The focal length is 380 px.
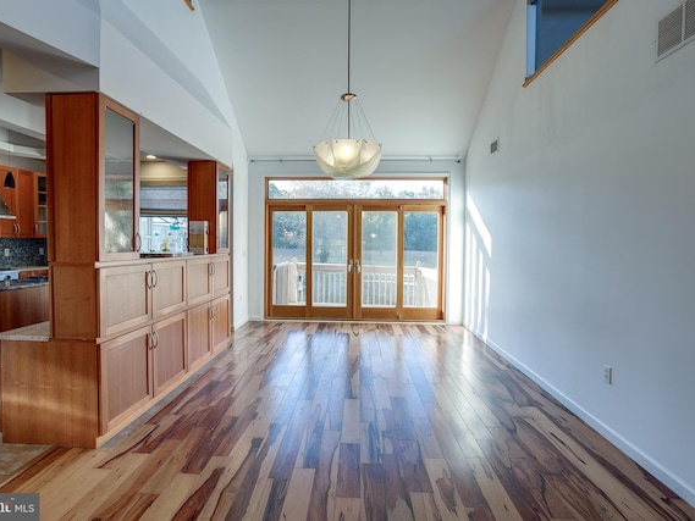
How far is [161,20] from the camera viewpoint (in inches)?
123

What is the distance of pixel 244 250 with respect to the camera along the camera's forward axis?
638 cm

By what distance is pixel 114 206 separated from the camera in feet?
8.87

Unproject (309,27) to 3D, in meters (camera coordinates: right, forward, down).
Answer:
(-0.44, 4.47, -2.72)

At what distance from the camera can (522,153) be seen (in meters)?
4.21

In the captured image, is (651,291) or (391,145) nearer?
(651,291)

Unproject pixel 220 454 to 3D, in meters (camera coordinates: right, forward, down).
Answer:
(-0.82, 2.46, 1.25)

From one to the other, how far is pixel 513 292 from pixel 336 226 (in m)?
3.19

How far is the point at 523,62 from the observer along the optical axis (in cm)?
419

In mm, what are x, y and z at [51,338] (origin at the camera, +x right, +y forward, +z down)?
(-1954, 2526, 517)

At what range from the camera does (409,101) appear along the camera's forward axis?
541cm

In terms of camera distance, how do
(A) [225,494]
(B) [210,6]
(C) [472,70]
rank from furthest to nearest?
(C) [472,70] → (B) [210,6] → (A) [225,494]

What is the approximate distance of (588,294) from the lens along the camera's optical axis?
3.01m

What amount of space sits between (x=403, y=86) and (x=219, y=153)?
2594 mm

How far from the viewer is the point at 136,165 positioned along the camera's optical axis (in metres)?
2.94

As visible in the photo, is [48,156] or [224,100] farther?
[224,100]

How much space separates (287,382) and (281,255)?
326cm

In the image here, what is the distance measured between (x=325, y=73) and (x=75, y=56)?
3268 mm

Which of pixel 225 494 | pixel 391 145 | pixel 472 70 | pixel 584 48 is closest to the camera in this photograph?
pixel 225 494

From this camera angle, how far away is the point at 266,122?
580cm

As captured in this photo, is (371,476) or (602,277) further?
(602,277)

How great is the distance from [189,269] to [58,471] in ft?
6.49

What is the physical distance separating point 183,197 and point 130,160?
311cm
